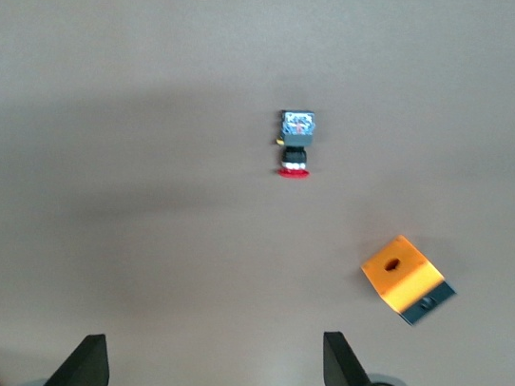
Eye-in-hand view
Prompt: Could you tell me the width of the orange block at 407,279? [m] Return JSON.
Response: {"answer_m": 0.094}

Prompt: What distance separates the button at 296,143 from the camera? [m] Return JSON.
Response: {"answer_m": 0.423}

